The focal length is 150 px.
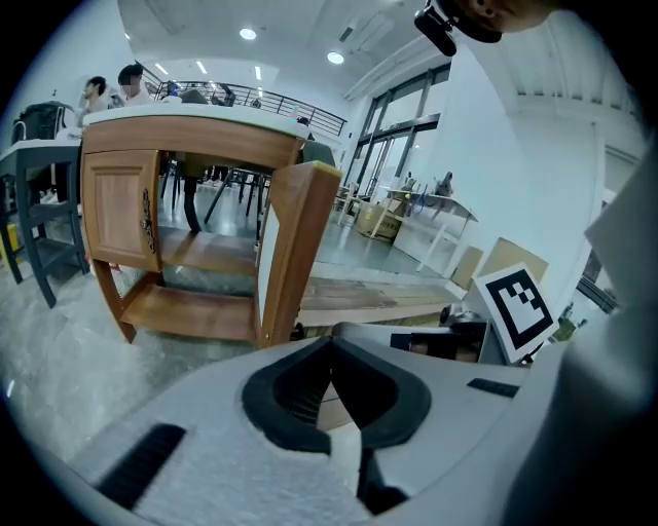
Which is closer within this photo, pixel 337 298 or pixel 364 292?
pixel 337 298

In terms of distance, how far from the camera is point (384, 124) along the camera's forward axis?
3.498 metres

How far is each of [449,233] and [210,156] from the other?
2230 mm

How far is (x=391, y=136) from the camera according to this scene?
318.2cm

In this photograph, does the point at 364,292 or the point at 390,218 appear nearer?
the point at 364,292

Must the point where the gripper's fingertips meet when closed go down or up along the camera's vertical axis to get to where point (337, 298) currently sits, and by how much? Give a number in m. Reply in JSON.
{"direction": "down", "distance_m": 0.149}

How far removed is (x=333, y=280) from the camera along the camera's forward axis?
919mm

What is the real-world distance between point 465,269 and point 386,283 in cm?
118.8

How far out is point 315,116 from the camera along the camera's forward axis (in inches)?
177.30

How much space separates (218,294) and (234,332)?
1.141 ft

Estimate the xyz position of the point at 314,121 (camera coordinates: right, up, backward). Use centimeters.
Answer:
(-53.9, 506.3, -459.1)

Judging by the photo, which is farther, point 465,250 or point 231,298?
point 465,250

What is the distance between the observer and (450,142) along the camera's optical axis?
163.2cm

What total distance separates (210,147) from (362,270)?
37.41 inches

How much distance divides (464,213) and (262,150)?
1837mm

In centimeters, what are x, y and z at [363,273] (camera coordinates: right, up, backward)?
(23.1, -10.0, -101.4)

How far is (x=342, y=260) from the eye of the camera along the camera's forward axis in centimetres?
100.4

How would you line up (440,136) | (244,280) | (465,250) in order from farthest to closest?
(440,136) > (465,250) > (244,280)

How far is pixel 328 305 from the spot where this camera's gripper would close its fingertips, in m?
0.607

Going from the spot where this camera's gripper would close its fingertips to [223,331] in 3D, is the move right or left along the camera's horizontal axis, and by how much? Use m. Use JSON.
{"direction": "left", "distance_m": 0.387}

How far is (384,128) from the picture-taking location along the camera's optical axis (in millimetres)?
3459

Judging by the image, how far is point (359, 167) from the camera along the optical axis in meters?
4.419

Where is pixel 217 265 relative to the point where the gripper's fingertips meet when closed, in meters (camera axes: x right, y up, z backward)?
(-0.295, 0.036, -0.239)

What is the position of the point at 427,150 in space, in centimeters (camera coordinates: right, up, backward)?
(192.6, 212.7, -236.3)

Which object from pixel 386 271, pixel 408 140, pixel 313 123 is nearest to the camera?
pixel 386 271

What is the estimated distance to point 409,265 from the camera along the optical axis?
1494mm

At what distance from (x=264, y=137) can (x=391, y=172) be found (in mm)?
3845
